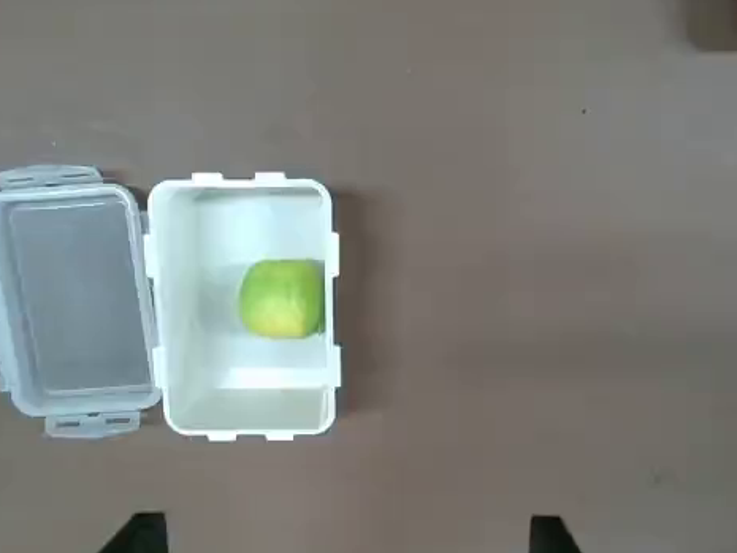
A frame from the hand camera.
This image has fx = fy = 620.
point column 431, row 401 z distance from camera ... 63.2 cm
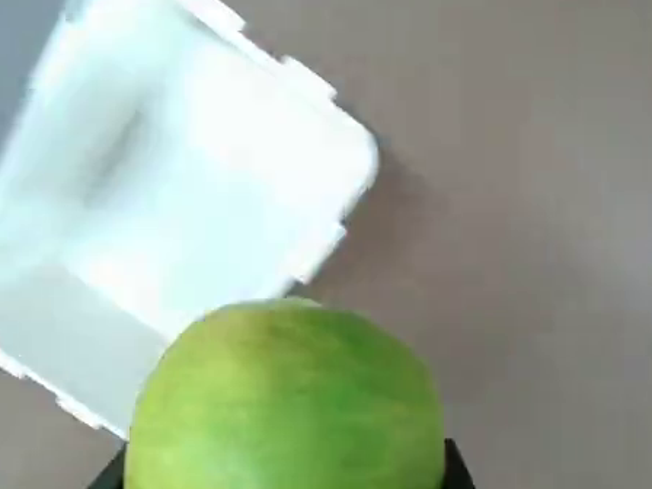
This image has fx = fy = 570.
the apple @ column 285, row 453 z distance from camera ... 11.2 cm
